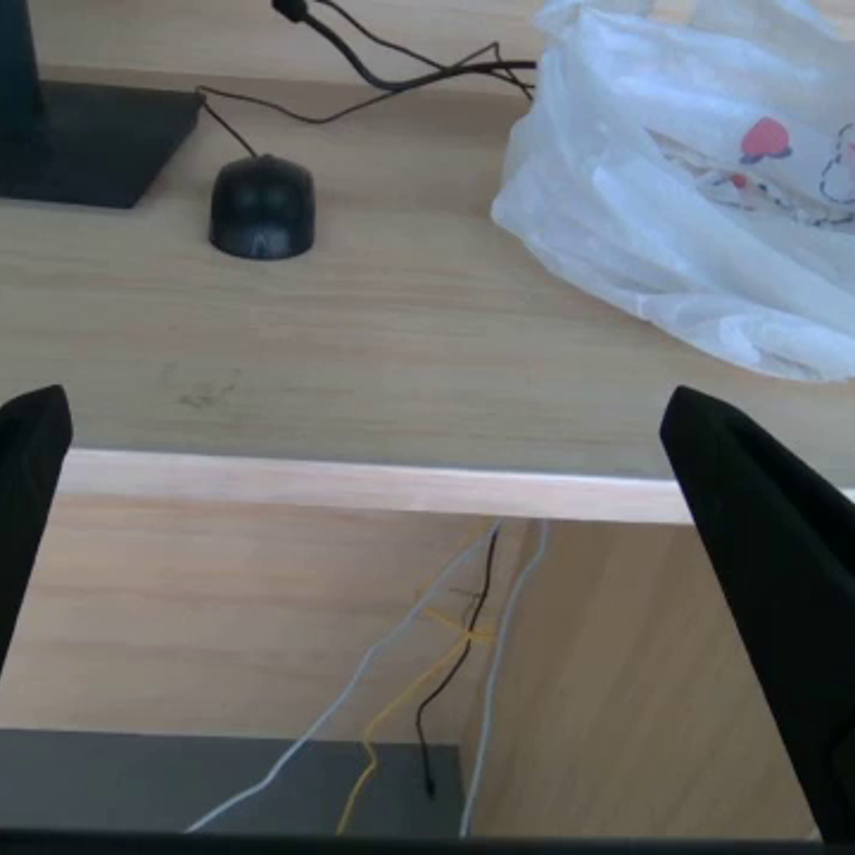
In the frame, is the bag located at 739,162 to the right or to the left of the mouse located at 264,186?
right
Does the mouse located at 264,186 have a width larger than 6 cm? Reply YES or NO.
NO
